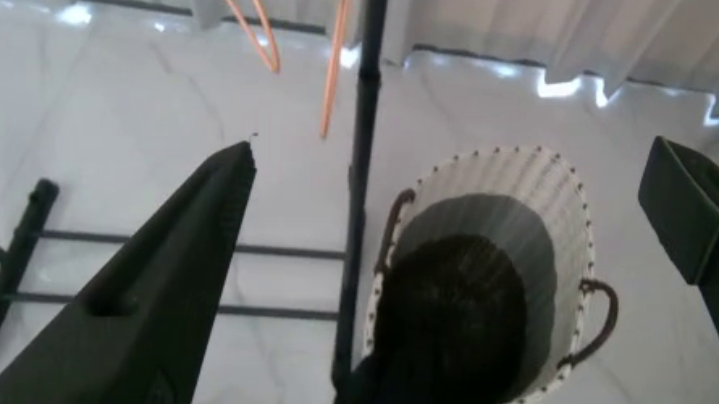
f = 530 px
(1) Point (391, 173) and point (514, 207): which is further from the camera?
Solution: Point (391, 173)
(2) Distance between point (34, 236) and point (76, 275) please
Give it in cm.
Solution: 13.5 cm
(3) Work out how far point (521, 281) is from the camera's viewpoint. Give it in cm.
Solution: 109.6 cm
